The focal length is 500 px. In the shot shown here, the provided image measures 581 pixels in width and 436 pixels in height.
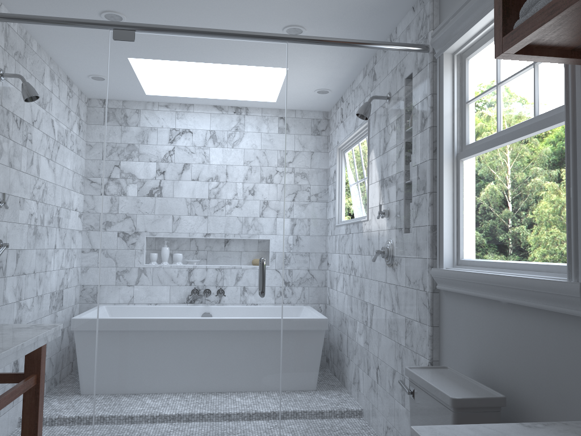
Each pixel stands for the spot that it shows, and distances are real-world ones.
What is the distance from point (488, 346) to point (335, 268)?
4.51 meters

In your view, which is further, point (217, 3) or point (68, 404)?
point (68, 404)

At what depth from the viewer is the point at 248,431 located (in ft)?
14.9

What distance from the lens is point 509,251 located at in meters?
12.5

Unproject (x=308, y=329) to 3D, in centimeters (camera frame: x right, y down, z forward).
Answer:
(20, 124, 558)

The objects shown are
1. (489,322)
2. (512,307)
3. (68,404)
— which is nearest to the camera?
(512,307)

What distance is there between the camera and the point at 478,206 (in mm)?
13071

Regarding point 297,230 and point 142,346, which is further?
point 297,230

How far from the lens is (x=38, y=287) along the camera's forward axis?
5.28 metres

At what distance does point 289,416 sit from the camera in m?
4.87

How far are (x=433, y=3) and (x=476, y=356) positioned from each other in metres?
1.70

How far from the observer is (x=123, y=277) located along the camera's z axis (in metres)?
6.16

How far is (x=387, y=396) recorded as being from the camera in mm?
4923

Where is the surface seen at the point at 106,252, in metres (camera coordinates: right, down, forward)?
(-2.29, 0.43, 6.29)

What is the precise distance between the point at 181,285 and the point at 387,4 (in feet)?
14.4

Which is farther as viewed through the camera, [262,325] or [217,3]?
[262,325]

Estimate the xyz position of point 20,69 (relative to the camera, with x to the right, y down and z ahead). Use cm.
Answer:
(-324, -178, 603)

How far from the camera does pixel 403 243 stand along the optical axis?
5420 millimetres

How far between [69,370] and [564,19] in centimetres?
592

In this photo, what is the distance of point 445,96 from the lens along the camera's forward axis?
2.37 metres

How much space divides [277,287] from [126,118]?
3.24 metres

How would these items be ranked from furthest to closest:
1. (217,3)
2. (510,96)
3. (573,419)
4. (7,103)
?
(510,96) → (7,103) → (217,3) → (573,419)

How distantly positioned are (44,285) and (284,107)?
4118mm
